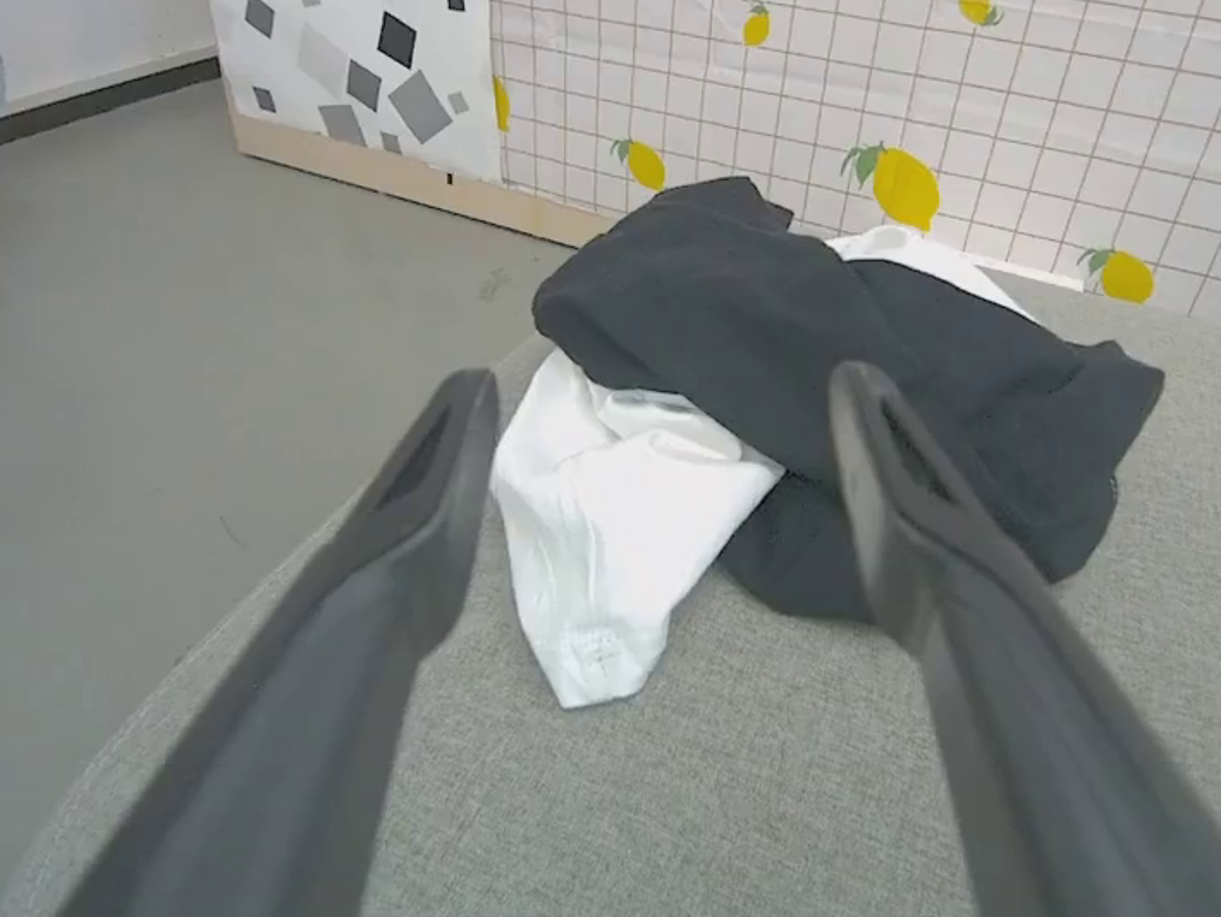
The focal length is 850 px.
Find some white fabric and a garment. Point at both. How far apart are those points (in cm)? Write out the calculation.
White fabric: pixel (628, 479), depth: about 28.0 cm
Garment: pixel (705, 307), depth: about 30.9 cm
Offset in the image plane: about 6.4 cm
Depth offset = 30.9 - 28.0 = 2.9 cm
Straight-line distance = sqrt(offset in the image plane^2 + depth offset^2) = sqrt(6.4^2 + 2.9^2) = 7.0 cm
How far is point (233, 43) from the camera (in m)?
1.377
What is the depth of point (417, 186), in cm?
136.0
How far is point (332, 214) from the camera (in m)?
1.389
